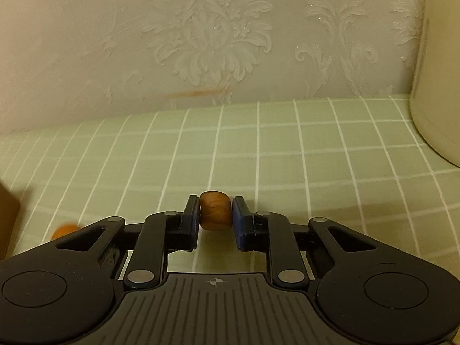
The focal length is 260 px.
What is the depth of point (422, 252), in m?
0.11
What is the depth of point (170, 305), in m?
0.05
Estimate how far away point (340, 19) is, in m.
0.20
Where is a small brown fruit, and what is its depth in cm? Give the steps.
Location: (215, 203)
Endpoints: (216, 191), (216, 230)
Apparent size = 230 - 191 = 39 px
Physical size ≈ 2.1 cm
Distance = focal length × physical size / apparent size = 260 × 2.1 / 39 = 14.0 cm
